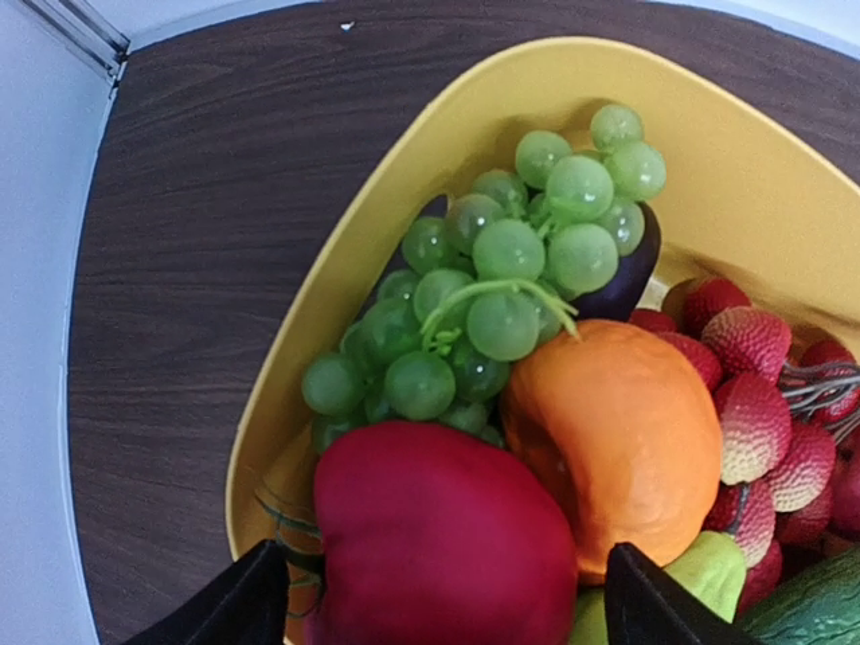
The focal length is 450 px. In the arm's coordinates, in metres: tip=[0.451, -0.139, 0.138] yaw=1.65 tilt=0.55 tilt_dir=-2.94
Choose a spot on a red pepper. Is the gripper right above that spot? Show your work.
Red pepper: pixel (444, 544)
Going straight down, the gripper lands at: (446, 570)
Error right in the picture ≈ 0.001 m
Error up in the picture ≈ 0.013 m
Picture right, in the arm's axes = (cos(yaw), sin(yaw)) = (cos(1.65), sin(1.65)) = (-0.079, 0.997)
Picture up, in the arm's axes = (-sin(yaw), cos(yaw)) = (-0.997, -0.079)
Move = error right × picture right + error up × picture up = 0.001 × (-0.079, 0.997) + 0.013 × (-0.997, -0.079) = (-0.013, 0.000) m
New position = tip + move = (0.451, -0.139) + (-0.013, 0.000) = (0.438, -0.139) m
Distance to move = √((-0.013)² + 0.000²) = 0.013 m
Lined up (within 0.02 m)? 0.013 < 0.02, so yes
